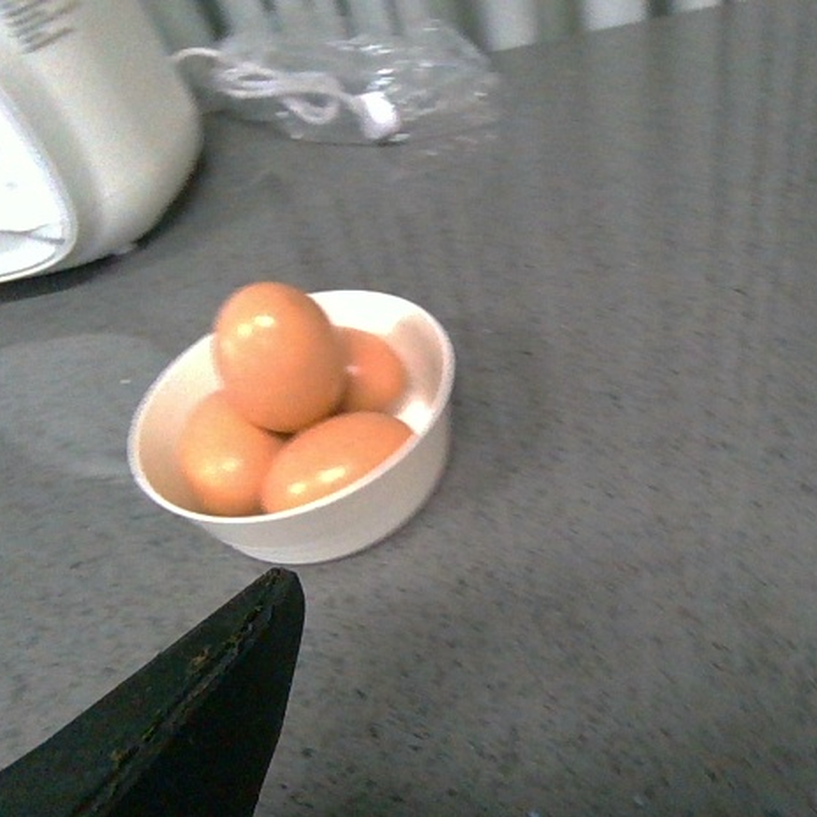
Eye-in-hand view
The straight-line distance between the gripper tips and the white bowl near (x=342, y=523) is six inches.
With respect to the gripper tips, the lateral displacement of the egg near (x=333, y=453) is three inches to the left.
Looking down the gripper's axis, the fingertips are behind the egg near (x=333, y=453) by five inches.
